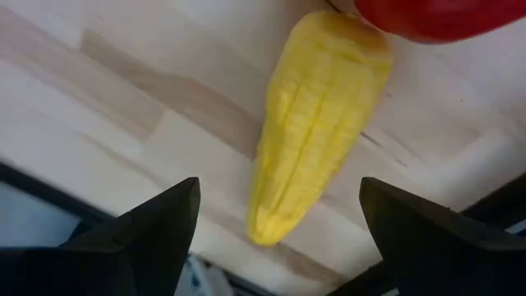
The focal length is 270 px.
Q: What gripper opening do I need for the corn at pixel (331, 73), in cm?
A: 3.6 centimetres
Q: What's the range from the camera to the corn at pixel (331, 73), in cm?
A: 9.0 centimetres
